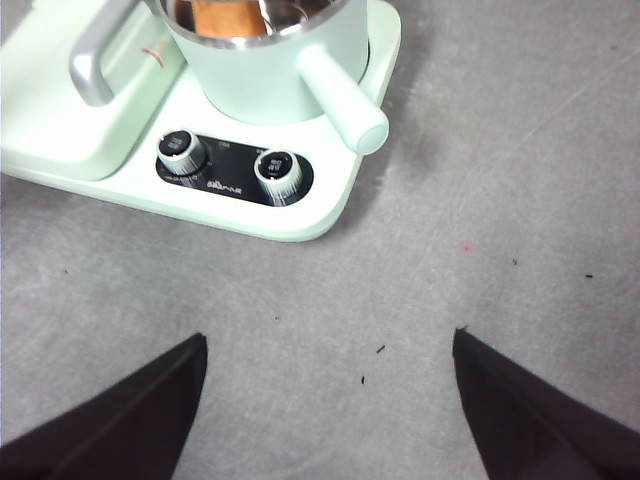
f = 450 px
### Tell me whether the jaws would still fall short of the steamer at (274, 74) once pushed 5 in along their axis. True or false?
True.

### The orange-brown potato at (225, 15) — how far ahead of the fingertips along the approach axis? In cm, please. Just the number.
25.9

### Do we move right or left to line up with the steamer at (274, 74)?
left

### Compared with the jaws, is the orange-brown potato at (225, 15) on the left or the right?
left

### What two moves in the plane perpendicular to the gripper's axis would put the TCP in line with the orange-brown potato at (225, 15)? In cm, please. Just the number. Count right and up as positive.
-7.4, 10.4

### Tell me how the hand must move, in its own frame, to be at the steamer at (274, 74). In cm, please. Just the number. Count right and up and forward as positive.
-3.9, 6.5, 23.8

